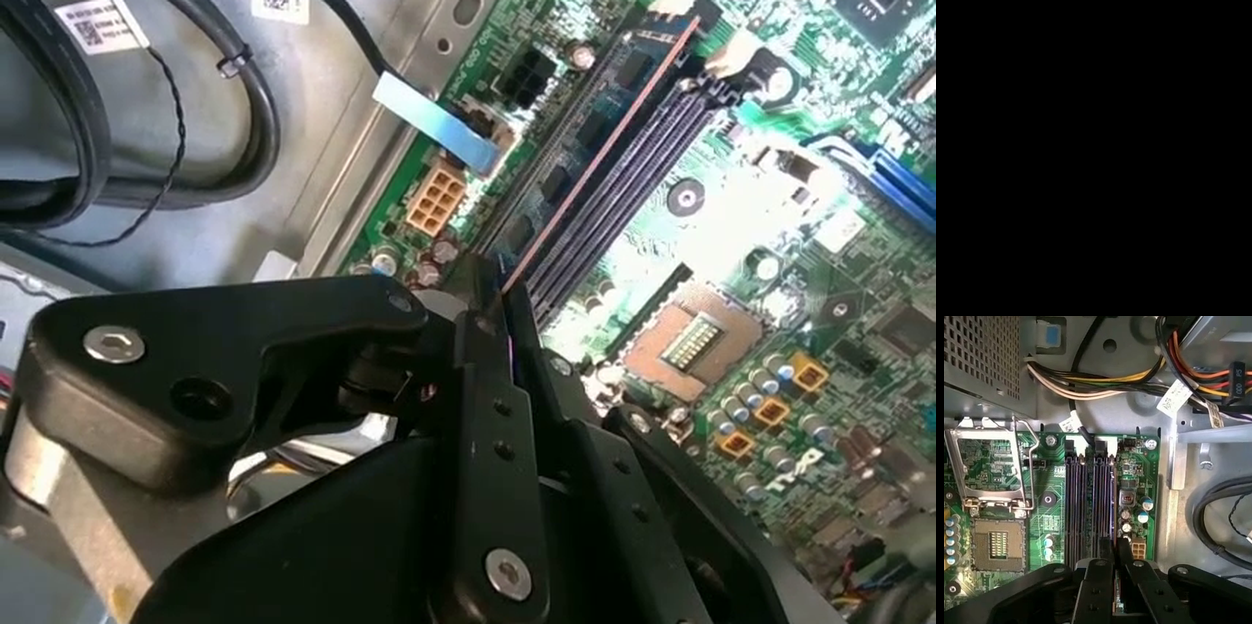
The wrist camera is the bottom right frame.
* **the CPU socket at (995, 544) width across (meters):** 0.038
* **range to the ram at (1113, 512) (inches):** 7.1
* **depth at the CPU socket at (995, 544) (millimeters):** 195
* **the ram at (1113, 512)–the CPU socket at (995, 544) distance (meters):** 0.094
